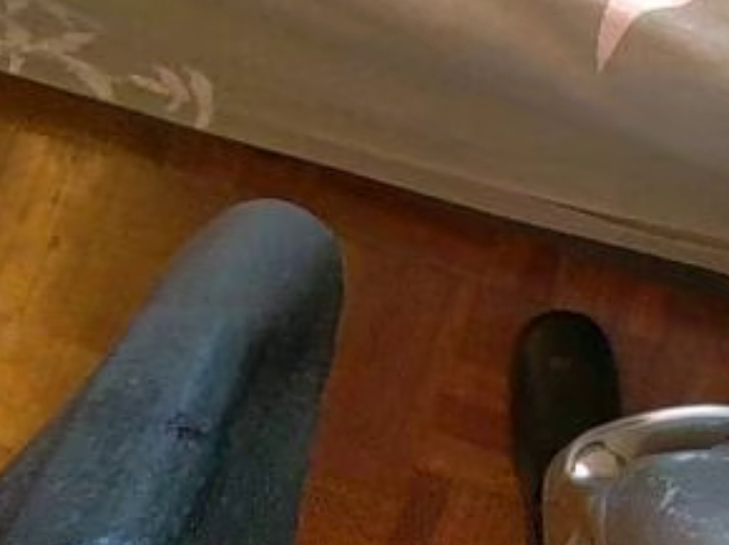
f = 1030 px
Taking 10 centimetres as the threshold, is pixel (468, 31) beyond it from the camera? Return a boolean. True
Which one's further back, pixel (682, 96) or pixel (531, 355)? pixel (531, 355)
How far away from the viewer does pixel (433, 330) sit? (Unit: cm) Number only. 67.6
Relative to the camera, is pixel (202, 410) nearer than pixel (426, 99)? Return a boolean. True
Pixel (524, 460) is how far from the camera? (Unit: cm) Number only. 65.2
